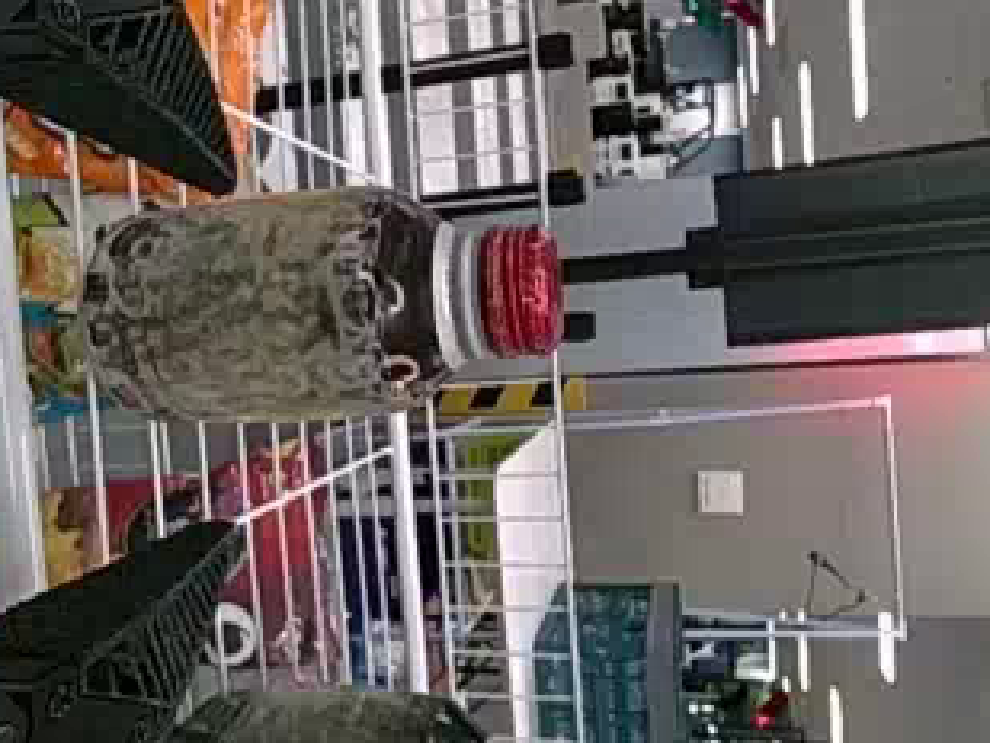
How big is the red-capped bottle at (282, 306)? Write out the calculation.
Real size ~ 12.8 cm
Endpoints: (85, 318), (558, 290)
Apparent size = sqrt((558 - 85)**2 + (318 - 290)**2) = 474 px
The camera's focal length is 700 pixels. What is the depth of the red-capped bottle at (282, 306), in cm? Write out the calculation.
Depth = focal length * real size / apparent size = 700 * 12.8 / 474 = 18.9 cm
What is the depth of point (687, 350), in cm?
199.8
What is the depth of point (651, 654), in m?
1.15
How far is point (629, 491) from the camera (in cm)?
205.4
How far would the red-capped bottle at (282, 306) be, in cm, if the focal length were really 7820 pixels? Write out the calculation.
Depth = focal length * real size / apparent size = 7820 * 12.8 / 474 = 211.2 cm
